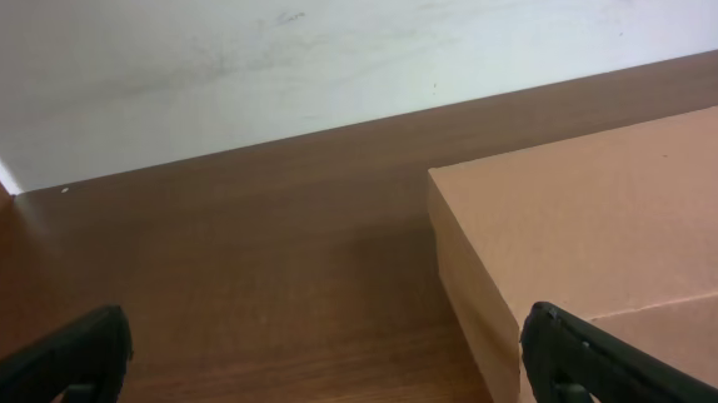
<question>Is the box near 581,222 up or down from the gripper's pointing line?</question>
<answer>Go down.</answer>
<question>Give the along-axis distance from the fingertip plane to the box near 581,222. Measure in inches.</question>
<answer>4 inches from the fingertips.</answer>
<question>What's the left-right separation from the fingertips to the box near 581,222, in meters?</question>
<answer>0.13 meters to the right, more or less.</answer>
